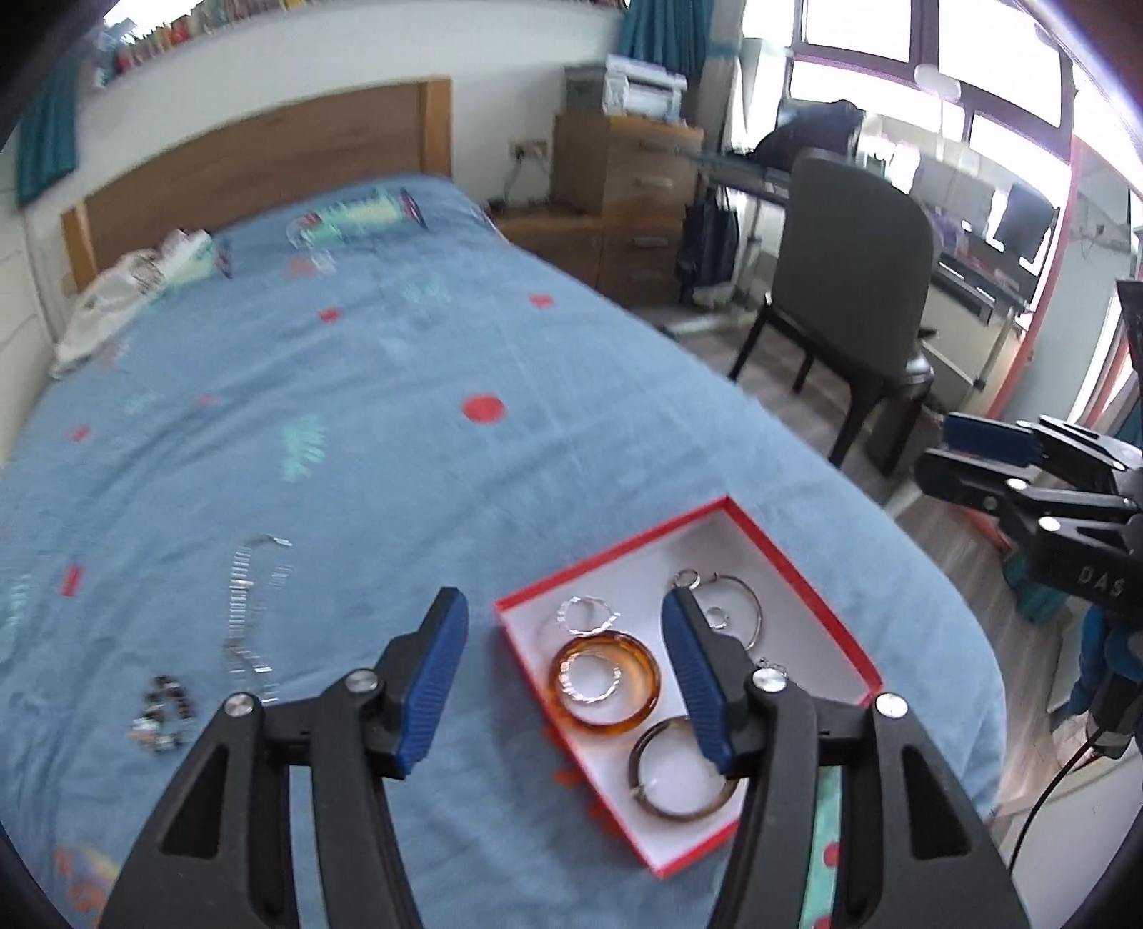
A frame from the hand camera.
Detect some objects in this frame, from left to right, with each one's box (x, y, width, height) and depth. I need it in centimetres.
- silver chain bracelet: [224, 535, 68, 168], 23.7 cm
- white box with red rim: [495, 497, 387, 381], 29.1 cm
- wooden drawer cabinet: [501, 222, 103, 65], 148.9 cm
- amber bracelet: [548, 631, 114, 104], 28.2 cm
- wooden drawer cabinet: [551, 111, 151, 109], 132.0 cm
- wooden drawer cabinet: [598, 226, 84, 81], 165.0 cm
- dark bangle: [628, 716, 110, 107], 21.8 cm
- dark blue bag: [677, 187, 62, 105], 143.7 cm
- grey chair: [729, 151, 210, 322], 68.1 cm

